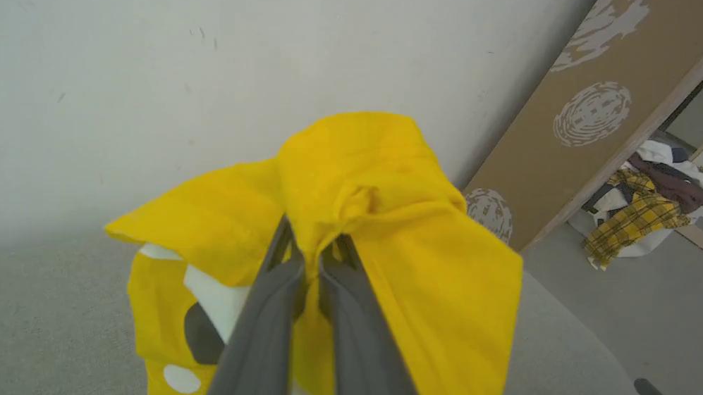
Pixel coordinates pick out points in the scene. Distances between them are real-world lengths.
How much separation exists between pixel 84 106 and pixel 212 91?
6.00 inches

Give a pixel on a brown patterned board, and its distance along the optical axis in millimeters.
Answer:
[622,78], 654 millimeters

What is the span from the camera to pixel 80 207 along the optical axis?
1.534 feet

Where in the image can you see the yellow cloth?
[368, 183]

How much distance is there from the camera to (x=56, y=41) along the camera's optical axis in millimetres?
315

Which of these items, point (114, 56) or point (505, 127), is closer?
point (114, 56)

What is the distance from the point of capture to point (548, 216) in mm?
865

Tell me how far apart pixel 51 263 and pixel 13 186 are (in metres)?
0.18

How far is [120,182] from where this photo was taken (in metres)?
0.47

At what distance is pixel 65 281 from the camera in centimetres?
30.3

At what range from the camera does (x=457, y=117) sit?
815 millimetres

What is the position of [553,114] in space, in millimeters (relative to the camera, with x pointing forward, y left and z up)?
(778, -443, 183)

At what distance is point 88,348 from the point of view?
0.27m

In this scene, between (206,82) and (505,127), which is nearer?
(206,82)

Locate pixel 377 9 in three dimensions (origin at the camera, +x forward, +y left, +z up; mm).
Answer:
(491, -39, 276)

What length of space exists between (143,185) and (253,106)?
0.20 meters

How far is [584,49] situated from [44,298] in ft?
3.06

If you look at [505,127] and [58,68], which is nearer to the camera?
[58,68]

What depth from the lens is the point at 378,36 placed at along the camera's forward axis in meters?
0.53
